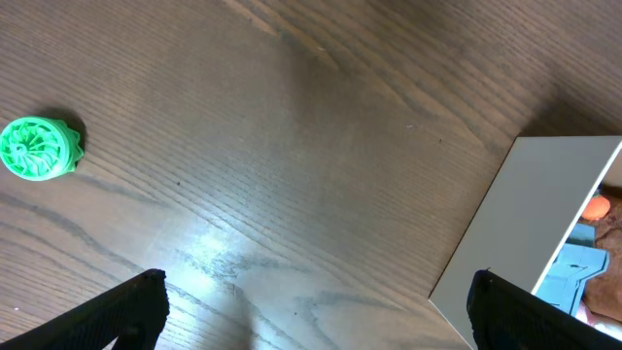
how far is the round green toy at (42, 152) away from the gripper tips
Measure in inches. 10.7 inches, roughly.
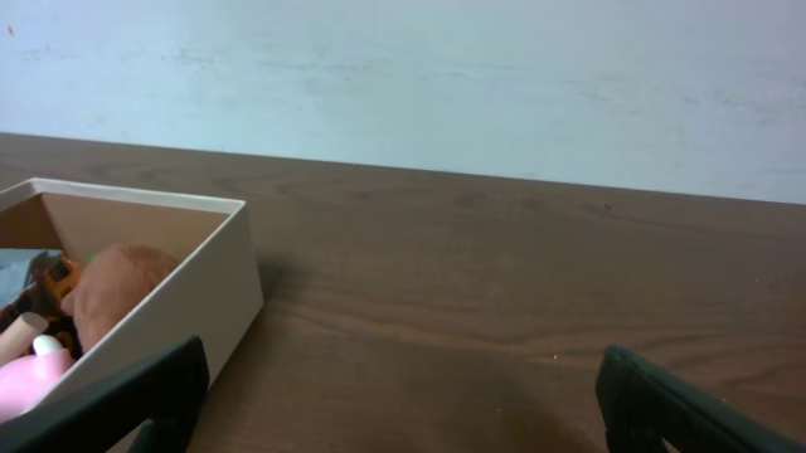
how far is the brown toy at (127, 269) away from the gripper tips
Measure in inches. 8.7 inches, roughly.
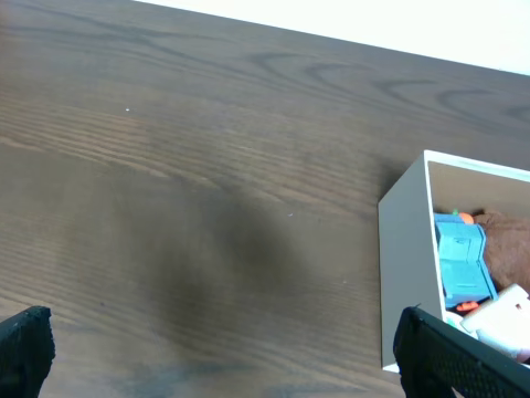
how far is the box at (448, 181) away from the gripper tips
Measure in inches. 14.2 inches, roughly.
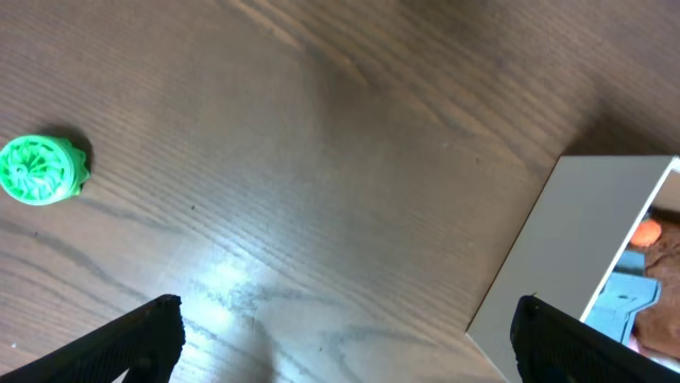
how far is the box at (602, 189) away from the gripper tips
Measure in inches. 9.8 inches, roughly.
